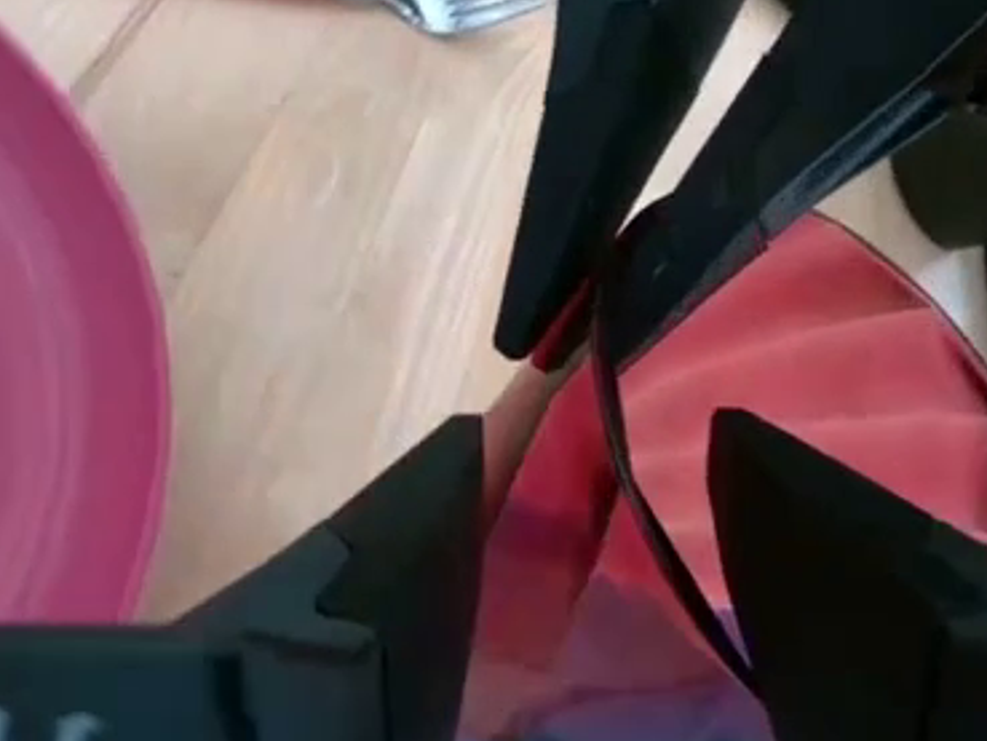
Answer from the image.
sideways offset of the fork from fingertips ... 1 inch left
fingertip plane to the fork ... 8 inches
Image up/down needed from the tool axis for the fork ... Up
